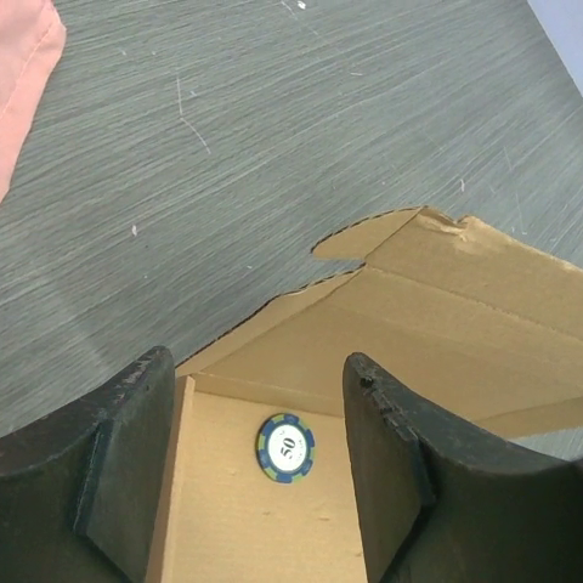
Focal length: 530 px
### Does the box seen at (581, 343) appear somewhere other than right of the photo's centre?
No

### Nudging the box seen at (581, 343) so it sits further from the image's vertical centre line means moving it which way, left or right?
Right

